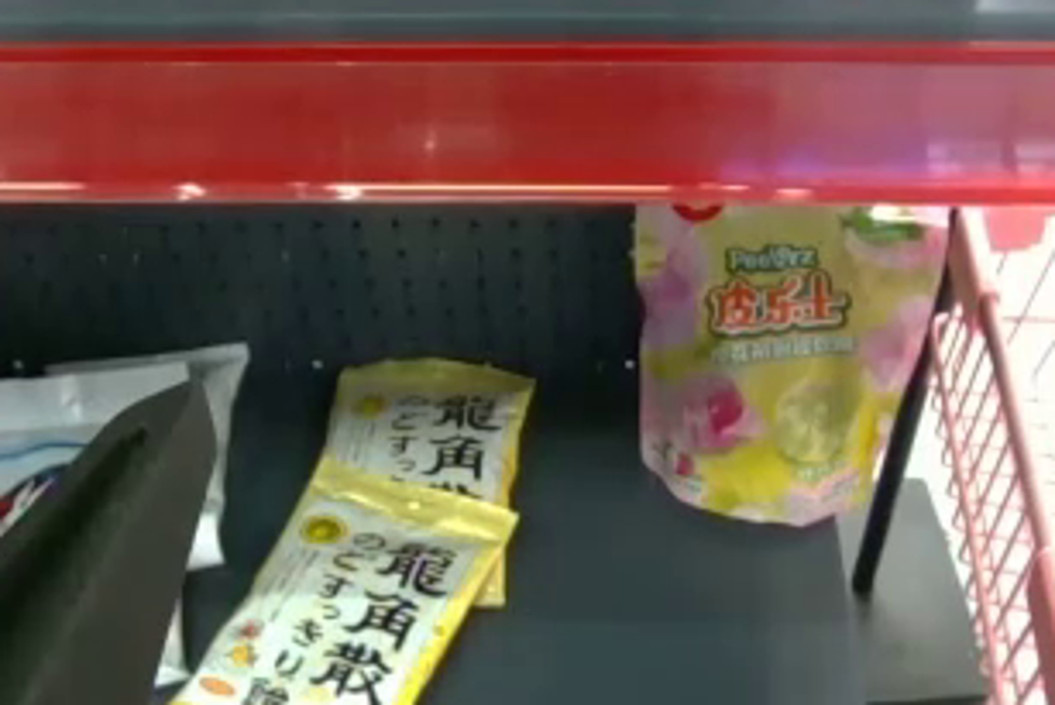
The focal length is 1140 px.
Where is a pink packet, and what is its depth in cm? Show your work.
Location: (785, 342)
Endpoints: (640, 364), (915, 364)
Apparent size = 915 - 640 = 275 px
Physical size ≈ 15.8 cm
Depth = focal length × physical size / apparent size = 1140 × 15.8 / 275 = 65.5 cm
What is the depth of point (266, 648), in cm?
62.6
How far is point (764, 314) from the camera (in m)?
0.638
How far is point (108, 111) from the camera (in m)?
0.293
